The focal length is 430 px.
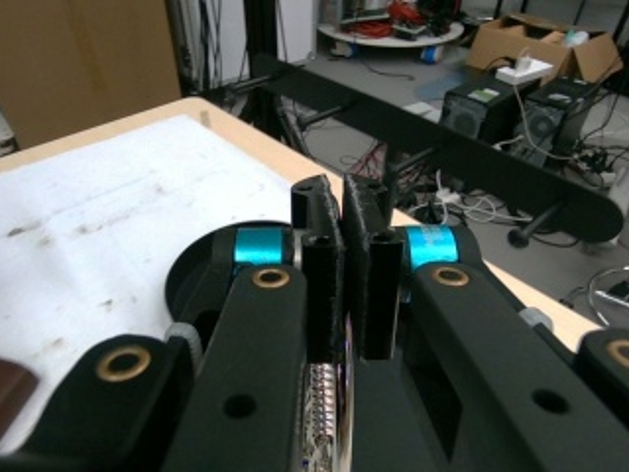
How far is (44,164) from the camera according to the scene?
552 mm

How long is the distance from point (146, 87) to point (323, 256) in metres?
2.08

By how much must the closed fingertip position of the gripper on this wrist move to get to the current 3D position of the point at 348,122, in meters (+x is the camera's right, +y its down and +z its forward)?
(0.016, -0.077, 0.155)

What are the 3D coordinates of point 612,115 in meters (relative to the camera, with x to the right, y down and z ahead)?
(1.444, -0.587, 2.108)

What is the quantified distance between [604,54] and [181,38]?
2.03 m

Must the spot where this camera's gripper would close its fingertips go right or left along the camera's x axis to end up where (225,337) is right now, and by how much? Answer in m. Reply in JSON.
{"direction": "left", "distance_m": 0.018}

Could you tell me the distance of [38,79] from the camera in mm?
1617

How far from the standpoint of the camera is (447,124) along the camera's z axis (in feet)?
4.96

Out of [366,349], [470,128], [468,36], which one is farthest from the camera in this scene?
[468,36]

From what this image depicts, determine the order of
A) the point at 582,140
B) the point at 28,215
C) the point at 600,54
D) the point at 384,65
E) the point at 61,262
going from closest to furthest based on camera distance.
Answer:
1. the point at 61,262
2. the point at 28,215
3. the point at 582,140
4. the point at 600,54
5. the point at 384,65

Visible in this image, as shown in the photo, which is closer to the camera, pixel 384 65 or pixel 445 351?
pixel 445 351

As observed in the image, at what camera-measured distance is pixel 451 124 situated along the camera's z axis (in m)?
1.51

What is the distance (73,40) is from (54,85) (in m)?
0.20

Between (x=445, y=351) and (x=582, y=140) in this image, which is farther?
(x=582, y=140)

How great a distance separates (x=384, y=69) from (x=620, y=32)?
1.22 metres

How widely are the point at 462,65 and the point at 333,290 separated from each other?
111.76 inches

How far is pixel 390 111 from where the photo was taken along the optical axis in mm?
248

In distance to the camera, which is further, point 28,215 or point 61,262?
point 28,215

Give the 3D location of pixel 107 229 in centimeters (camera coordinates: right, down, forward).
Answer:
(-22.5, -0.7, 45.6)

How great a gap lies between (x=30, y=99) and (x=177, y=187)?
1547 mm

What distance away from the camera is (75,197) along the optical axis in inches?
19.61

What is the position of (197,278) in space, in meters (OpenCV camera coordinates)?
(-0.110, 0.040, 0.399)

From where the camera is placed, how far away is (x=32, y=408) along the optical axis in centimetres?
30.2

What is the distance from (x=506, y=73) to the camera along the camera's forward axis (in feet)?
4.96

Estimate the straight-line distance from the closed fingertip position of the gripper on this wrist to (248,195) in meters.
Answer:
0.41

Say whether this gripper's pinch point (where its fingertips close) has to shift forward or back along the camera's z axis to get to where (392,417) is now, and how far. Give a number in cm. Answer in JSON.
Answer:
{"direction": "forward", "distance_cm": 19.0}

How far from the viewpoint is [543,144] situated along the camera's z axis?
1487mm
